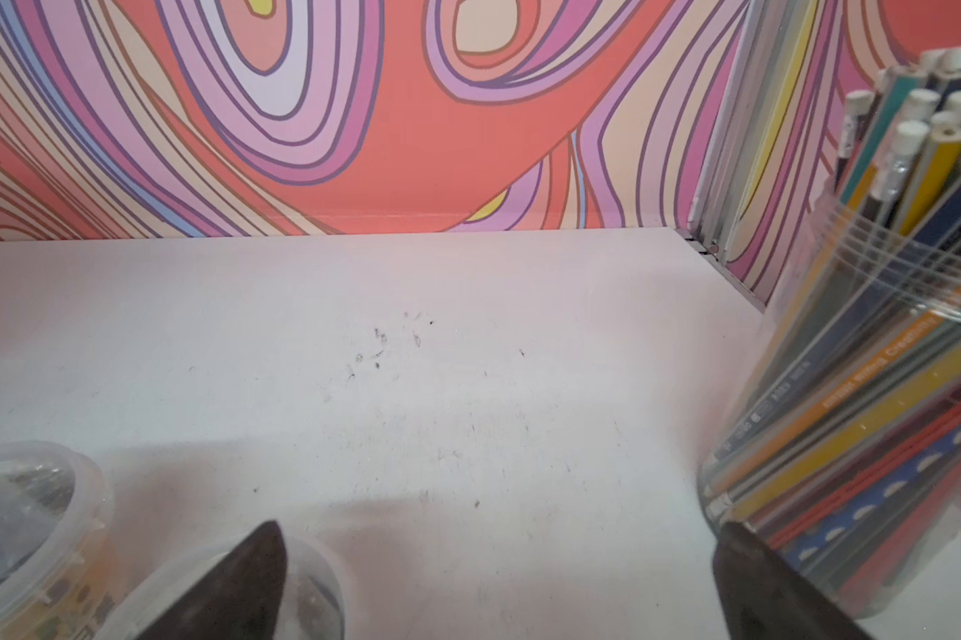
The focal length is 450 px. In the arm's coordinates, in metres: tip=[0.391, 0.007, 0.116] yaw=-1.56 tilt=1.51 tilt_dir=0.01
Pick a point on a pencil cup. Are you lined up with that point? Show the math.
Pencil cup: at (959, 341)
Going straight down, the gripper lands: below the image
Error right in the image ≈ 0.131 m
Error up in the image ≈ 0.050 m
Image right, in the arm's axes = (cos(yaw), sin(yaw)) = (cos(-1.56), sin(-1.56)) = (0.011, -1.000)
Image up, in the arm's axes = (-sin(yaw), cos(yaw)) = (1.000, 0.011)
Move = error right · image right + error up · image up = 0.131 · (0.011, -1.000) + 0.050 · (1.000, 0.011) = (0.051, -0.130) m
Goal = tip + move = (0.391, 0.007) + (0.051, -0.130) = (0.442, -0.123) m
Length of the move = √(0.051² + (-0.130)²) = 0.140 m
Lined up (within 0.02 m)? 0.140 ≥ 0.02, so no
